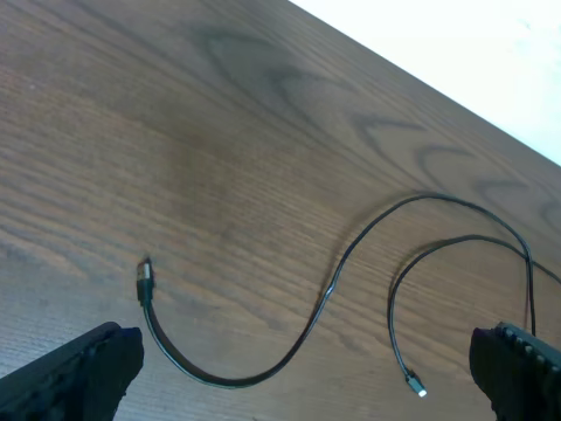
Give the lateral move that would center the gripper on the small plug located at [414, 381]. 0.117 m to the right
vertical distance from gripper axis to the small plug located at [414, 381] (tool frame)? 0.282 m down
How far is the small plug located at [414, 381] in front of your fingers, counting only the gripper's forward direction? 0.223 m
